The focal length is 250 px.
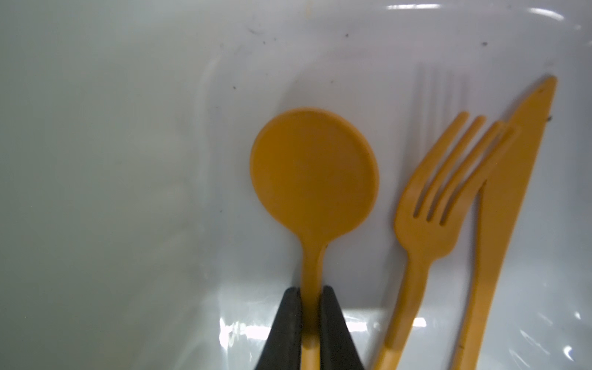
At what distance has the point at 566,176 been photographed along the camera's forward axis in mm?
77

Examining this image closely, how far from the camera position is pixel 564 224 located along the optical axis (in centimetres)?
8.0

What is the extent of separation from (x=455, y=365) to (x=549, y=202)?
0.066 metres

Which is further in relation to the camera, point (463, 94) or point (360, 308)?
point (360, 308)

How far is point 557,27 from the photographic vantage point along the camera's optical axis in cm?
6.4

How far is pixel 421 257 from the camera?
8.8 cm

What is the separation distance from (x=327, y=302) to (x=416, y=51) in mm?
82

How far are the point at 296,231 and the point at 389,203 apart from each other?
0.112 ft

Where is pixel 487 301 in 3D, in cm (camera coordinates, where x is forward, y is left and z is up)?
(8.8, -6.9, -3.9)

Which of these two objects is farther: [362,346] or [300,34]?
[362,346]

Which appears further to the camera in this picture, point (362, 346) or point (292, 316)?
point (362, 346)

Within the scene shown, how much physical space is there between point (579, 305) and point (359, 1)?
12.1cm

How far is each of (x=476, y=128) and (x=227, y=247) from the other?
96mm

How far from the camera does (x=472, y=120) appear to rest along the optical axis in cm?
7.7

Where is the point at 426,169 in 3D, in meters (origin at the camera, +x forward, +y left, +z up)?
(0.082, -0.045, 0.005)

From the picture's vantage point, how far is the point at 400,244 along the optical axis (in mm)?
89

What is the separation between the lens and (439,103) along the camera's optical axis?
78mm

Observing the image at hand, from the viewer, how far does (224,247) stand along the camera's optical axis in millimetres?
99

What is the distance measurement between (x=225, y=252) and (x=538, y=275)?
0.374 ft

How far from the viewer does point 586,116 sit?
7.1 centimetres

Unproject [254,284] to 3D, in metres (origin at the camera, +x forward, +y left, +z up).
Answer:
(0.102, 0.016, -0.036)
